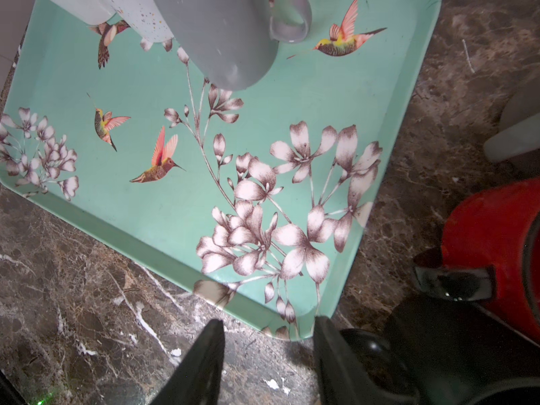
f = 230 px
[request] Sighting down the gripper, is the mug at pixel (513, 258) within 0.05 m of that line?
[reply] Nope.
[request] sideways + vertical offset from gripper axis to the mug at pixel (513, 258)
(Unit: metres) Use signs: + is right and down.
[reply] [0.11, -0.02]
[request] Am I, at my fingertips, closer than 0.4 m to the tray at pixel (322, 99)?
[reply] Yep.
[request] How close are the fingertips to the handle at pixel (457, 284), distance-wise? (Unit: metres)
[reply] 0.09
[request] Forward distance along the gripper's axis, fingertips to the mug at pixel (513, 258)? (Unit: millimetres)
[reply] 15
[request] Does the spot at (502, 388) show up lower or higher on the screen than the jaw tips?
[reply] Lower.
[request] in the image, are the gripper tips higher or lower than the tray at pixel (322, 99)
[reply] Lower.
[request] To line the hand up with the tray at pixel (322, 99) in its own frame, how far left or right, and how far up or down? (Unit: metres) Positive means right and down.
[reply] [0.05, -0.07]
